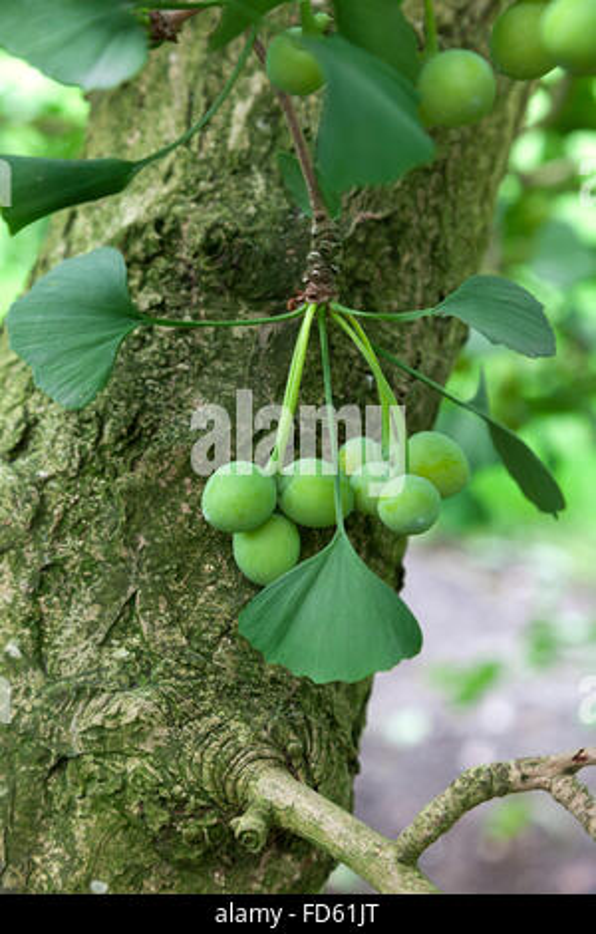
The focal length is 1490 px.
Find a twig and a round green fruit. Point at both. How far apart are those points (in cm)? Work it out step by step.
Twig: pixel (318, 207), depth ~ 46.1 cm
Round green fruit: pixel (455, 88), depth ~ 39.2 cm
Offset across the image ~ 4.0 cm
Depth offset = 46.1 - 39.2 = 6.9 cm
Total distance = sqrt(offset across the image**2 + depth offset**2) = sqrt(4.0**2 + 6.9**2) = 8.0 cm
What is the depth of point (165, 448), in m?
0.508
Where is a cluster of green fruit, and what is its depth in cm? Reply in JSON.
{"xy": [316, 497], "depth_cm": 44.7}
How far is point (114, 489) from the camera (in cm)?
50.6
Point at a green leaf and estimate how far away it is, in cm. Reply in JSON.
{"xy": [503, 444], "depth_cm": 48.6}
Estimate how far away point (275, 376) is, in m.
0.528
